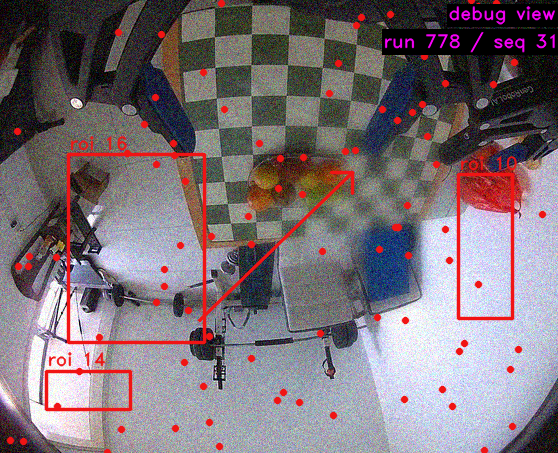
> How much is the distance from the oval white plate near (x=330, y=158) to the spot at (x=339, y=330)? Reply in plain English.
The distance of the oval white plate near (x=330, y=158) from the spot at (x=339, y=330) is about 1.7 m.
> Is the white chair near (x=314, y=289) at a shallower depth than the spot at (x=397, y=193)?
no
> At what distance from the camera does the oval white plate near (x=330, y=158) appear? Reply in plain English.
The camera is separated from the oval white plate near (x=330, y=158) by 0.5 m.
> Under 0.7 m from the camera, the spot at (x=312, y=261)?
no
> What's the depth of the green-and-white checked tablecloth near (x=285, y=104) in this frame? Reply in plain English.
Seen from the camera, the green-and-white checked tablecloth near (x=285, y=104) lies at a depth of 0.5 m.
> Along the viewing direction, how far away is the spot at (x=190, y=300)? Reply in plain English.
The estimated depth of the spot at (x=190, y=300) from the camera is 2.3 m.
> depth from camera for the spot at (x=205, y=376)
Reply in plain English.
From the lens, the spot at (x=205, y=376) is about 1.6 m away.
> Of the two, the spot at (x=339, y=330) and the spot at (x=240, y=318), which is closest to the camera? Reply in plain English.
Weighing the spot at (x=339, y=330) against the spot at (x=240, y=318) for camera distance, the nearer is the spot at (x=339, y=330).
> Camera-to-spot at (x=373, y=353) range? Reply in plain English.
By my estimate, the spot at (x=373, y=353) is 1.7 m from the camera.
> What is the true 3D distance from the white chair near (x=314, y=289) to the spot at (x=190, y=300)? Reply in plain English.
In the real scene, the white chair near (x=314, y=289) and the spot at (x=190, y=300) are separated by 1.8 m, point to point.
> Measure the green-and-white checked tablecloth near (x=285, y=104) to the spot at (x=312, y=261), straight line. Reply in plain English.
The distance separating the green-and-white checked tablecloth near (x=285, y=104) and the spot at (x=312, y=261) is roughly 1.1 m.
